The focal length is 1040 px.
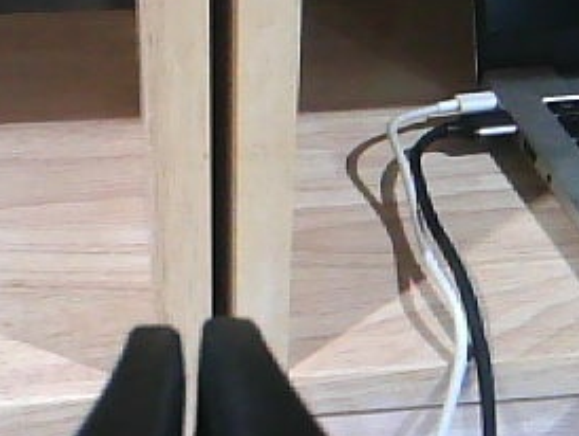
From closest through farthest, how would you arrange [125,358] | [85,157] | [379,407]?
[125,358] → [379,407] → [85,157]

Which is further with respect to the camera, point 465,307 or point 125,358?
point 465,307

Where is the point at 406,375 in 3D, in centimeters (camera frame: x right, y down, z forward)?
(3.6, 4.8, 33.4)

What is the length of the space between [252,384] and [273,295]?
0.654 feet

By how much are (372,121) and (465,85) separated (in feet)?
0.201

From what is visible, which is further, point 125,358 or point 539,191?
point 539,191

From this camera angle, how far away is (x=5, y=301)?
1.135 ft

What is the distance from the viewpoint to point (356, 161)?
449 millimetres

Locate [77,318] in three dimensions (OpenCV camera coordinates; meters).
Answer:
(-0.069, 0.033, 0.340)

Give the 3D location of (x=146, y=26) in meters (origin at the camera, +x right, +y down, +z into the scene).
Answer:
(-0.034, -0.046, 0.248)

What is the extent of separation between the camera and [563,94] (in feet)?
1.539

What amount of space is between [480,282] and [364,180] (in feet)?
0.268

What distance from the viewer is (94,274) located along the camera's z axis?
1.182 feet

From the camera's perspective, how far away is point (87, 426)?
89 millimetres

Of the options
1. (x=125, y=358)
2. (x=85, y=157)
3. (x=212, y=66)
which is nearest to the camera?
(x=125, y=358)

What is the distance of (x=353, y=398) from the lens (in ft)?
1.101

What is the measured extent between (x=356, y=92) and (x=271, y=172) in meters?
0.245

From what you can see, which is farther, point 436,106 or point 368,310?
point 436,106

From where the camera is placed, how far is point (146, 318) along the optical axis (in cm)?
34.2

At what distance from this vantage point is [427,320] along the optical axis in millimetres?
354

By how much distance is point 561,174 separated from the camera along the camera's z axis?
410 mm

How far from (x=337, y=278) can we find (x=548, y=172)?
104 mm

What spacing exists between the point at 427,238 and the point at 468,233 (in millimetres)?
19
